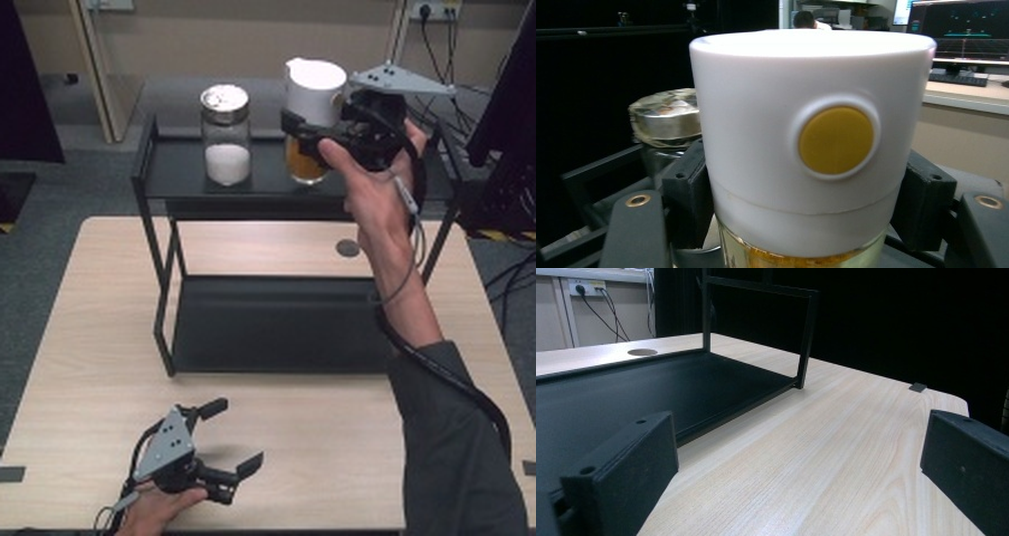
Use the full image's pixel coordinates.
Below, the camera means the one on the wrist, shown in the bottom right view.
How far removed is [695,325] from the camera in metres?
1.350

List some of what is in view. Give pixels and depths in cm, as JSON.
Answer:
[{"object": "black tray", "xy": [643, 387], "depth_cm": 31.0}]

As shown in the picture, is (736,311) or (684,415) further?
(736,311)

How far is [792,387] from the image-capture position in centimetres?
37.7

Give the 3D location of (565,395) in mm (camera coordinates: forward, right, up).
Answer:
(274, -214, 8)

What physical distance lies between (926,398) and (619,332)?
1653 millimetres

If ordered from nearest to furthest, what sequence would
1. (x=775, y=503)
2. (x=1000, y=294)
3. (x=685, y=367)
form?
(x=775, y=503)
(x=685, y=367)
(x=1000, y=294)

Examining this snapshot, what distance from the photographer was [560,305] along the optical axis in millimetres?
1275

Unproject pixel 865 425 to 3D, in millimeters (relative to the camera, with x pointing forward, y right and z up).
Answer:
(292, 104, -27)

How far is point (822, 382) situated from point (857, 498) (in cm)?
24.4

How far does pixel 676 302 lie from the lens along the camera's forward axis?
1302 millimetres

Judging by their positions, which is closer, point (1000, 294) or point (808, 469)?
point (808, 469)

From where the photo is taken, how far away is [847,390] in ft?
1.286

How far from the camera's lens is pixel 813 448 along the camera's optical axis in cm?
24.1

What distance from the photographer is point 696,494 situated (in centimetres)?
17.8

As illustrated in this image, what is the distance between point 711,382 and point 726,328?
1099mm

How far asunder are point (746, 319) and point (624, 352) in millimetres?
920

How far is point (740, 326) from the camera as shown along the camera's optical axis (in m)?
1.327
